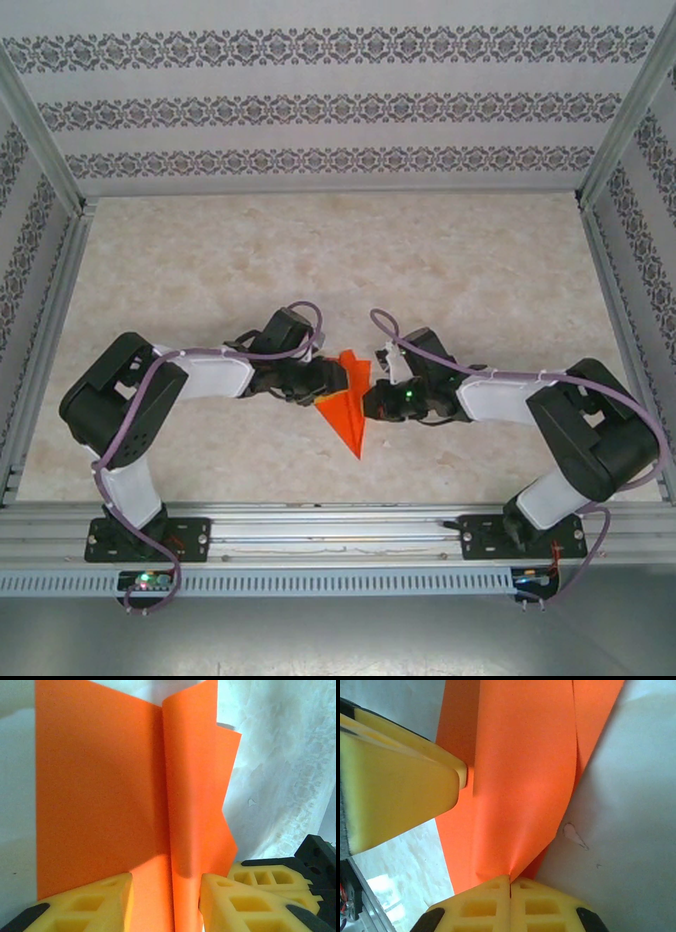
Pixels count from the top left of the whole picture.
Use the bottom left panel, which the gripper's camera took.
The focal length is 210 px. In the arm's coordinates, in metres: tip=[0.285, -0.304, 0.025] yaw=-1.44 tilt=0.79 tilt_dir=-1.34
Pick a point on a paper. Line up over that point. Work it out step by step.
Paper: at (100, 795)
Spot straight below the gripper: (154, 874)
Offset right in the image ≈ -0.022 m
Offset up in the image ≈ 0.043 m
Image right, in the arm's axes = (cos(yaw), sin(yaw)) = (cos(-1.44), sin(-1.44)) = (0.130, -0.991)
Image up, in the arm's axes = (-sin(yaw), cos(yaw)) = (0.991, 0.130)
Move = offset right × image right + offset up × image up = -0.022 × (0.130, -0.991) + 0.043 × (0.991, 0.130) = (0.040, 0.027) m
Goal = tip + move = (0.285, -0.304) + (0.040, 0.027) = (0.325, -0.277) m
Distance to move = √(0.040² + 0.027²) = 0.048 m
Lined up before moving (within 0.02 m)? 0.048 ≥ 0.02, so no
